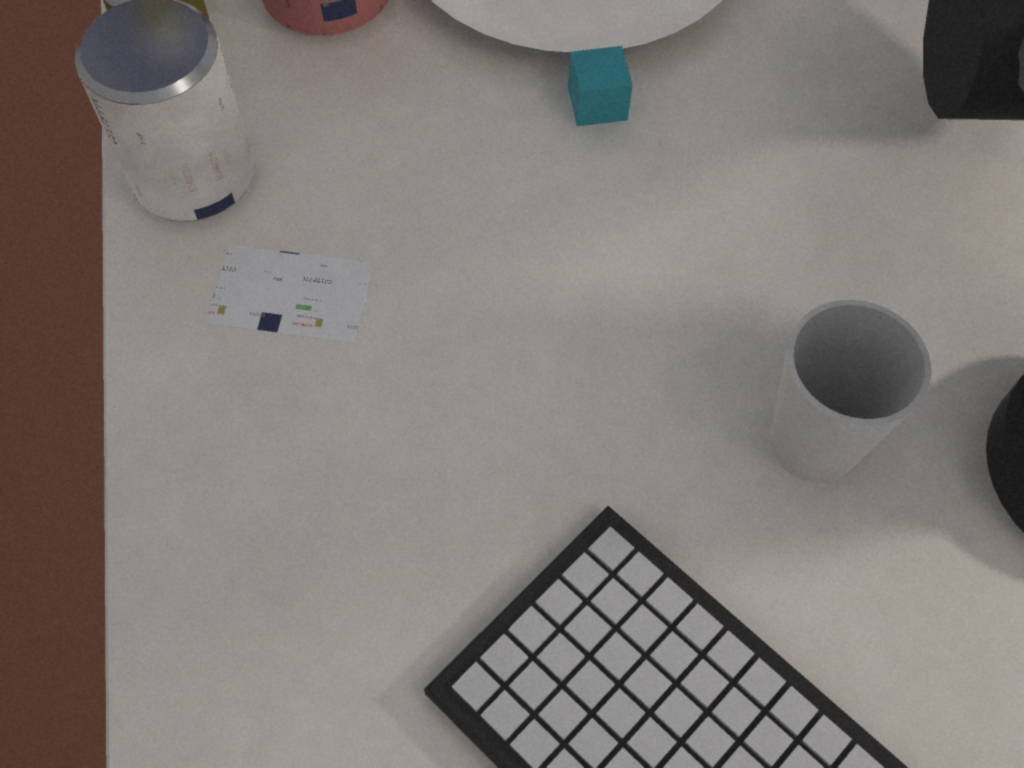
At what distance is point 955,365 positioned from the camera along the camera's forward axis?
651mm

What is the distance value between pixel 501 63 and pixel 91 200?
106.0 centimetres

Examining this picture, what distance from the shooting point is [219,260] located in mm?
682

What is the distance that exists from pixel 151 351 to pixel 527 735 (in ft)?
0.973

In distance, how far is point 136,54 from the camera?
24.00 inches

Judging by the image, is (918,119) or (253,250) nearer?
(253,250)

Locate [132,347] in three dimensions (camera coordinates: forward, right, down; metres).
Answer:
(0.655, -0.211, -0.020)

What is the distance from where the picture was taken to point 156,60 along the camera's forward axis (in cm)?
60.8

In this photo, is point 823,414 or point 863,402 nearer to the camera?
point 823,414

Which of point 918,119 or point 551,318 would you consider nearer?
point 551,318

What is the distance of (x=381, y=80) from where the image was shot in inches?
29.37

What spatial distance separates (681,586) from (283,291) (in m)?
0.278

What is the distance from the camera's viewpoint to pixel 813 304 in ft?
2.196

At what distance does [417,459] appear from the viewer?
2.046 ft

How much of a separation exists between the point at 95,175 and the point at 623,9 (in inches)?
43.73

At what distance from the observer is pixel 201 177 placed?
0.660m

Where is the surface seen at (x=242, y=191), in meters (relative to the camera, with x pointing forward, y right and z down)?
(0.696, -0.159, -0.114)
